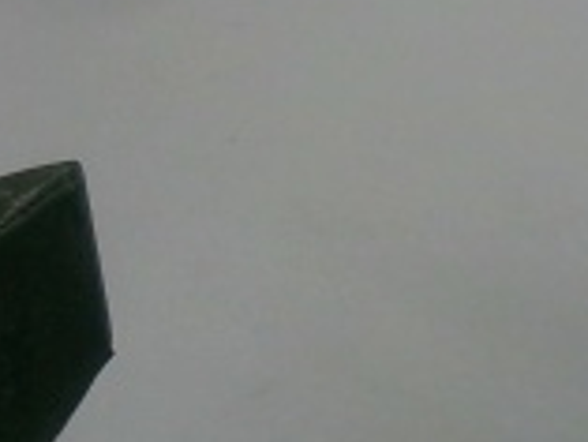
the surface at x=159, y=294 camera range = 19 cm.
depth of the surface at x=514, y=159 = 20 cm.
dist the surface at x=54, y=121 to the surface at x=496, y=69 = 12 cm.
the surface at x=492, y=24 camera distance = 24 cm.
farther one between the surface at x=499, y=290 and the surface at x=54, y=121 = The surface at x=54, y=121.
spatial distance the surface at x=492, y=24 to the surface at x=147, y=338 = 14 cm.
line length the surface at x=514, y=159 to the surface at x=499, y=290 = 4 cm.
